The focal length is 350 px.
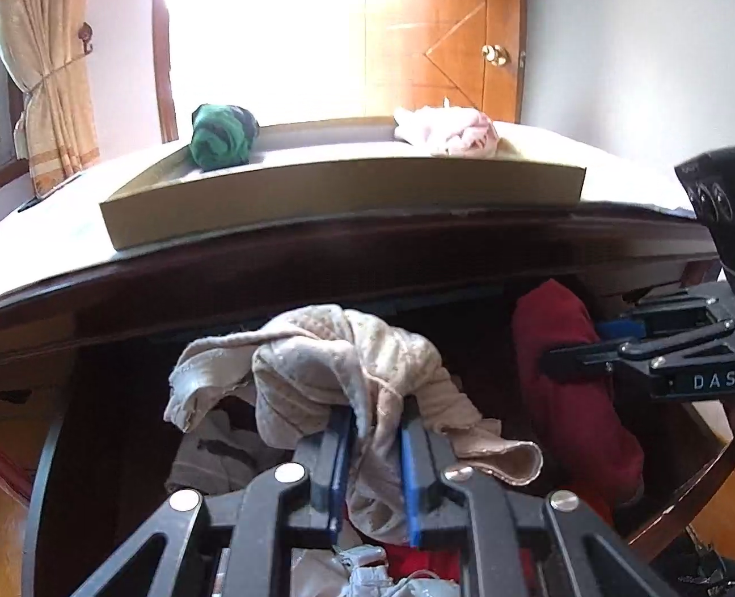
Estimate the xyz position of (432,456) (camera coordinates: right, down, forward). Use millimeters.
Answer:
(17, 41, 83)

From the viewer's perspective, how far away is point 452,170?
181mm

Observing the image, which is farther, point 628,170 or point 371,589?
point 628,170

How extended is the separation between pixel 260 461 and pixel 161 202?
0.550 ft

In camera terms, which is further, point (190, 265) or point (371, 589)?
point (190, 265)

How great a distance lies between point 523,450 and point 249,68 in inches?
54.42

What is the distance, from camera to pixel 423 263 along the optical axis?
0.201m

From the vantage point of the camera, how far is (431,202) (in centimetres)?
19.2

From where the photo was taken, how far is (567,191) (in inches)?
8.15

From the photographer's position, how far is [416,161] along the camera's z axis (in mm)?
173

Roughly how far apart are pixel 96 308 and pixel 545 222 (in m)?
0.284

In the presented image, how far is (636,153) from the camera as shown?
2.141ft

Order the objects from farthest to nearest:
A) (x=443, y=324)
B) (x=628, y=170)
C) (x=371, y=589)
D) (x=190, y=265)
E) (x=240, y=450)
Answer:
1. (x=628, y=170)
2. (x=443, y=324)
3. (x=240, y=450)
4. (x=190, y=265)
5. (x=371, y=589)

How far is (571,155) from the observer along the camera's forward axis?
44.0cm

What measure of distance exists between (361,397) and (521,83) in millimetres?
1103

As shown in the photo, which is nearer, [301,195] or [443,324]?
[301,195]

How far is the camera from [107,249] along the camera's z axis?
167mm

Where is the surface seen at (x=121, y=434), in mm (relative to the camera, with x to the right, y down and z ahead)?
(-199, 104, 211)

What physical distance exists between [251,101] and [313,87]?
261 mm

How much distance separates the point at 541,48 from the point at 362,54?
727 mm

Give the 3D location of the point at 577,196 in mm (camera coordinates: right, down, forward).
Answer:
(151, -77, 212)

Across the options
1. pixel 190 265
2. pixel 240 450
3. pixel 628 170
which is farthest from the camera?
pixel 628 170

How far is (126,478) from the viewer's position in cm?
18.7
